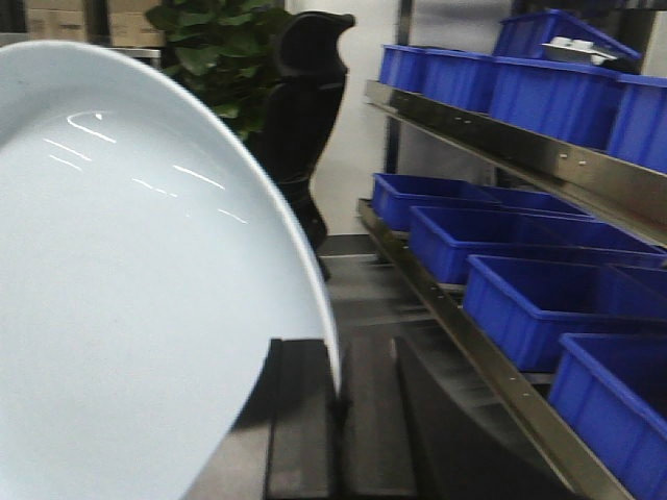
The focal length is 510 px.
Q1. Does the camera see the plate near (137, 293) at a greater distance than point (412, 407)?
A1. Yep

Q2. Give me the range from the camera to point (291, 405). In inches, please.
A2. 3.4 inches

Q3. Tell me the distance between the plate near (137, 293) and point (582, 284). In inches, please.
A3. 60.3 inches

